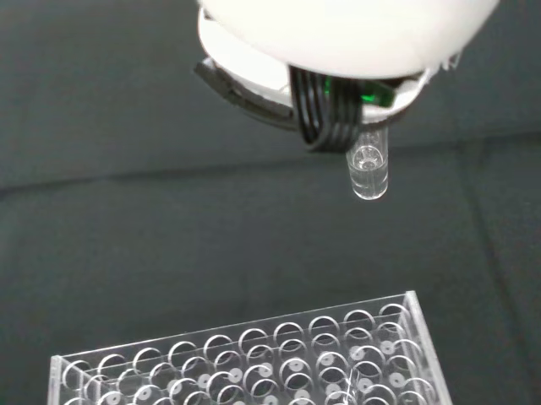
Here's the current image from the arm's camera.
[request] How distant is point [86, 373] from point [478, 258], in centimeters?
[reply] roughly 31.8 centimeters
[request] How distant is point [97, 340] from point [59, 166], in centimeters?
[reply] roughly 19.9 centimeters
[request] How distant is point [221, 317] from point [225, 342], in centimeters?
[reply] roughly 3.7 centimeters
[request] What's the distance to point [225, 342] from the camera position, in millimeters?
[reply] Depth: 392 millimeters.
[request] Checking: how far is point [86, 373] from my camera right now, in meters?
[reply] Approximately 0.374 meters.
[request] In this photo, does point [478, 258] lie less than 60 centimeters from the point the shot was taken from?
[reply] yes
